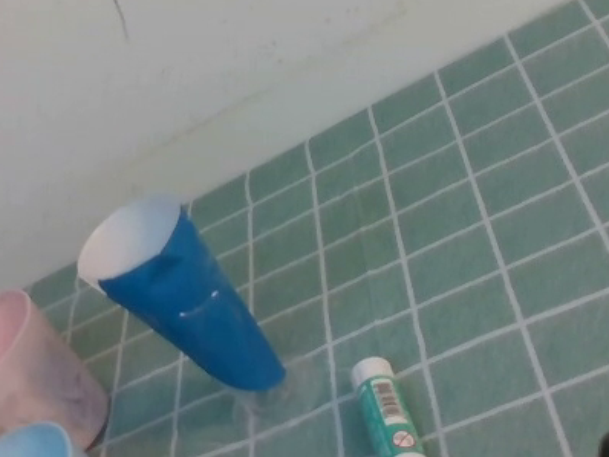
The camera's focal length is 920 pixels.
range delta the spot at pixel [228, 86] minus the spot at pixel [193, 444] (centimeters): 10.9
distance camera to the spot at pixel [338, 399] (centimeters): 39.7
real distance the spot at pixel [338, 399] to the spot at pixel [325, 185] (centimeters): 15.0
